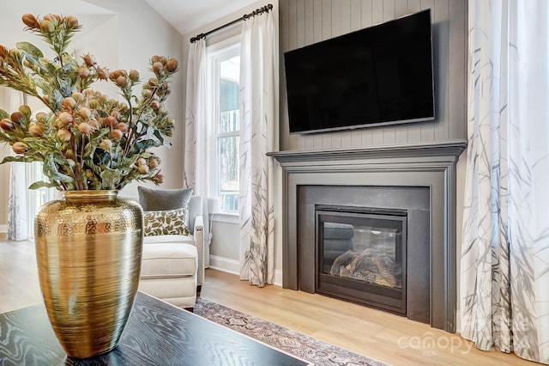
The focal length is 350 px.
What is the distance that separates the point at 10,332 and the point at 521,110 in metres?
2.61

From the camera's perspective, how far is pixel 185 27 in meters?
4.30

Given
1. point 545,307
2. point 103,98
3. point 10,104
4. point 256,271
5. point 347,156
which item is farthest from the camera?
point 10,104

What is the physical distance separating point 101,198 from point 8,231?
677 centimetres

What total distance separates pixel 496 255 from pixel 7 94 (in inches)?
327

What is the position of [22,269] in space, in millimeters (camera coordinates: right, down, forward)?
(-2904, 994, 3992)

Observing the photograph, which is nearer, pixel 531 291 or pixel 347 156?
pixel 531 291

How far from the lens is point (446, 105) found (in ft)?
8.02

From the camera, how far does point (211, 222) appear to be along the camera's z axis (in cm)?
405

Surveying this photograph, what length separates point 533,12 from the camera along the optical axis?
199 cm

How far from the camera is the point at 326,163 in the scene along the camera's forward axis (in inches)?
117

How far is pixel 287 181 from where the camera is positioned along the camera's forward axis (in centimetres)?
329

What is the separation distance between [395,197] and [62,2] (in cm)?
389

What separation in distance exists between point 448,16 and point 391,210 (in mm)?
1434

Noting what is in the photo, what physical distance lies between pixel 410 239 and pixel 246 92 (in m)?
2.13

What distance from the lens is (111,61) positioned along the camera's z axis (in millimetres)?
4027

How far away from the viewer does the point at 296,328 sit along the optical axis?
2.35 m

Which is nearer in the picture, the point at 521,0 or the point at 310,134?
the point at 521,0

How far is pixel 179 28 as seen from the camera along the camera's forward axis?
4363 millimetres

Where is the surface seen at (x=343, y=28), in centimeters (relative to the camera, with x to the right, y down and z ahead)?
(59, -131, 294)

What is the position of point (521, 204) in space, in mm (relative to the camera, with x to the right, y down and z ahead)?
(1435, 122, 2008)

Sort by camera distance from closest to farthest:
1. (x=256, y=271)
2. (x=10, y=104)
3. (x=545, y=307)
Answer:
(x=545, y=307), (x=256, y=271), (x=10, y=104)

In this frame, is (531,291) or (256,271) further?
(256,271)
